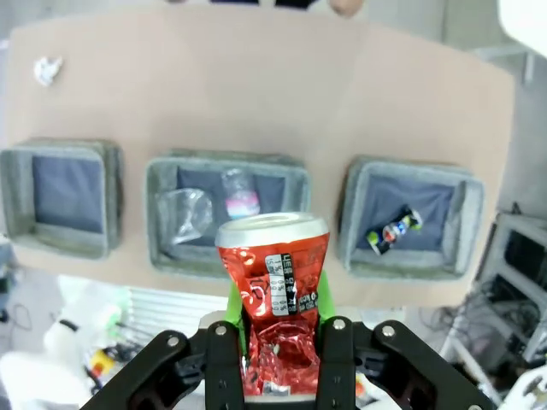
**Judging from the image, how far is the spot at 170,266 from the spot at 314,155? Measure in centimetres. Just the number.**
34.9

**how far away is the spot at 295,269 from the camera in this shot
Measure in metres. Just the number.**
0.113

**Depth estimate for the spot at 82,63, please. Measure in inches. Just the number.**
19.9

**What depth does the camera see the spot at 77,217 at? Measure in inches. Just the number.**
23.4

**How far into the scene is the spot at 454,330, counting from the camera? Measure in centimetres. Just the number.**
179.5

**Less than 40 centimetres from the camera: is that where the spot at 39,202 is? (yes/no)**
no

